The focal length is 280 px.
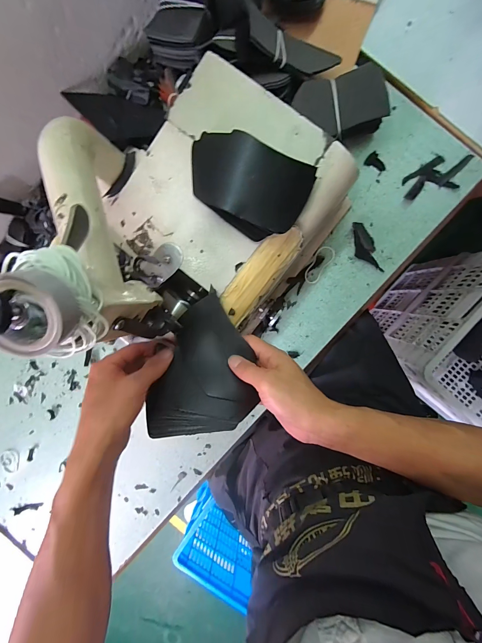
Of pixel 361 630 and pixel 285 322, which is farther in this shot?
pixel 285 322

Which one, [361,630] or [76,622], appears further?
[76,622]

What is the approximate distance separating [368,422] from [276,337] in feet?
0.763

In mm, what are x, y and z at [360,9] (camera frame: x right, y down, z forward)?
(174, -454, 414)

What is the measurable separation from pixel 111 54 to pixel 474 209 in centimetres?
113.0

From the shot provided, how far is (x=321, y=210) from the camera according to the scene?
1.103 feet

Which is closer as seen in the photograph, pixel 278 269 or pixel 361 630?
pixel 361 630

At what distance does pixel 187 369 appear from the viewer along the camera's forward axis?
341 millimetres

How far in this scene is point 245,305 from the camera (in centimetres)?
35.3

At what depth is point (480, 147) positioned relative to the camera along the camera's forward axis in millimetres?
421

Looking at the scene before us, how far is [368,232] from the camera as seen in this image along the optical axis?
452 mm

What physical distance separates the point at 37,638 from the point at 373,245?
580 millimetres

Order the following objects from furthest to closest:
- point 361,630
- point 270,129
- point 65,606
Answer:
point 270,129 > point 65,606 > point 361,630

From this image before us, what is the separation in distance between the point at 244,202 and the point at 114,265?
0.499 ft

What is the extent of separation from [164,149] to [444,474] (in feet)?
1.514

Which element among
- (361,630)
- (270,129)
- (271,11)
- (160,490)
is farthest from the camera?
(160,490)

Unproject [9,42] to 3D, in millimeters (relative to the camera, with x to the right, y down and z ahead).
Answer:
(-271, -326, 332)

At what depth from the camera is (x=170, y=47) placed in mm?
405

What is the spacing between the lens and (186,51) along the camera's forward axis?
1.334ft

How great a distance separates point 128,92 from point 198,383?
1.505ft

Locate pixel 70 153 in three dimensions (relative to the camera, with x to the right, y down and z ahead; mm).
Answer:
(-147, -145, 245)

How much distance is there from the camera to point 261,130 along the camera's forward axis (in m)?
0.325

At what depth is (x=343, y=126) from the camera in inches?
15.56
